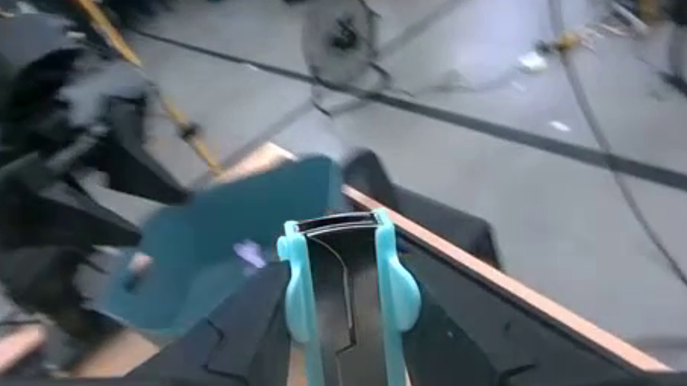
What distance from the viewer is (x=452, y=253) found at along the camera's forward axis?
516 millimetres

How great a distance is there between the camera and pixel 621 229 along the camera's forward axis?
1.50 metres

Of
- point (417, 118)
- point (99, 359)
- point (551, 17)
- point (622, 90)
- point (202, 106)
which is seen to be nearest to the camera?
point (99, 359)

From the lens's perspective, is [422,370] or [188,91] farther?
[188,91]

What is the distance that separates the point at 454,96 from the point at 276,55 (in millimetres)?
1956

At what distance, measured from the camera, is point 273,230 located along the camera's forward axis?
24.70 inches

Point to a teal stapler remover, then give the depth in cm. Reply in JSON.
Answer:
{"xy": [341, 326], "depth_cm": 9.9}

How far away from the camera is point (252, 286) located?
85mm

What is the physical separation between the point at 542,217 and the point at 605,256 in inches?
9.75

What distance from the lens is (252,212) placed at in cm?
61.5

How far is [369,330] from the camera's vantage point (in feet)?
0.33

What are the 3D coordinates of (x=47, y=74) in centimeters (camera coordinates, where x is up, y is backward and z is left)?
(7.1, -28.0, 17.8)

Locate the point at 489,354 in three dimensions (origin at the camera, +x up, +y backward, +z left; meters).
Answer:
(-0.021, -0.066, -0.019)

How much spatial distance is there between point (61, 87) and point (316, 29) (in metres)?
2.47

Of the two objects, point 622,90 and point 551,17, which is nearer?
point 622,90

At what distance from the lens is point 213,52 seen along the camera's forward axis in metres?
4.75

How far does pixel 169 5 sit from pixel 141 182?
20.727 ft

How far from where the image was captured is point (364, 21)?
2686 millimetres
